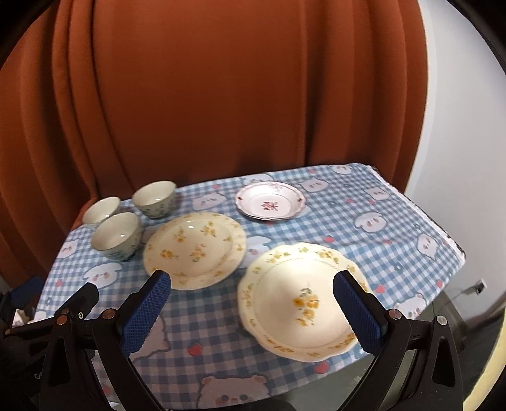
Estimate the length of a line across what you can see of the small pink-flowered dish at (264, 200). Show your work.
Physical span ≈ 17.6 cm
Edge pixels: (234, 201), (305, 201)
Span in the image = 305 − 234 = 71 px
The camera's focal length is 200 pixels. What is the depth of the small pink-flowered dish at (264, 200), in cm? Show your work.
Depth = focal length × physical span ÷ span in the image = 200 × 17.6 ÷ 71 = 49.6 cm
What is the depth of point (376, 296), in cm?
28.4
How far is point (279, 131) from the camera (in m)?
0.578
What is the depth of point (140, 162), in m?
0.514
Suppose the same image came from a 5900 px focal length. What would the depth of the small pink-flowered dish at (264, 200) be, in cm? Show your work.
Depth = focal length × physical span ÷ span in the image = 5900 × 17.6 ÷ 71 = 1462.5 cm
